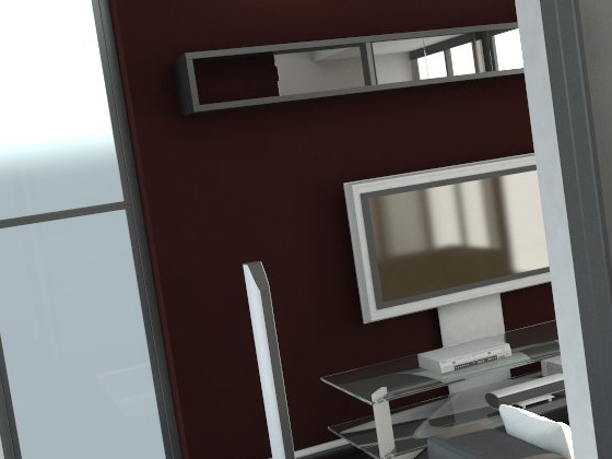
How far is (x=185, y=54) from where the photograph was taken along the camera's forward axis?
4.97 m

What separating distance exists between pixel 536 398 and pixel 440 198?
126cm

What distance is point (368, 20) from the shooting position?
5.62m

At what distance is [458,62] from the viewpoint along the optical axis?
18.0ft

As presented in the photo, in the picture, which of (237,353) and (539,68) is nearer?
(539,68)

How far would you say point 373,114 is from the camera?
222 inches

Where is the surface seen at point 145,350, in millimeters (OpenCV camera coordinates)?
(-878, 666, 5476)

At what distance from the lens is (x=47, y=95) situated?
17.3ft

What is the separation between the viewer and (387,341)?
5723 millimetres

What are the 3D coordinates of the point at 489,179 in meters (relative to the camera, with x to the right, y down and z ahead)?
(1.09, -0.30, 5.70)

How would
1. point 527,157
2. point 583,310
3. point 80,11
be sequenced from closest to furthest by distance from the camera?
1. point 583,310
2. point 80,11
3. point 527,157

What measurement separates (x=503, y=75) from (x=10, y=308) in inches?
119

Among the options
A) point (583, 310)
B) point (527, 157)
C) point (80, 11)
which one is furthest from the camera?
point (527, 157)

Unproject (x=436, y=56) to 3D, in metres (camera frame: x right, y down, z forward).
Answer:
(0.74, -0.99, 5.45)

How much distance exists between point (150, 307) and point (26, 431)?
35.2 inches

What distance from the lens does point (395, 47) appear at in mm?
5362

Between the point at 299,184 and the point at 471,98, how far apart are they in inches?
48.4

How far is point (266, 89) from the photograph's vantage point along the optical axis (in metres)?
5.43

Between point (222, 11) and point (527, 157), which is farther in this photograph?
point (527, 157)

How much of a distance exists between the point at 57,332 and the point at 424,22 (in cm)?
274

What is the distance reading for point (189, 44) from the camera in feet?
17.3

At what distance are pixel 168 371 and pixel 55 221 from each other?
1.02 metres
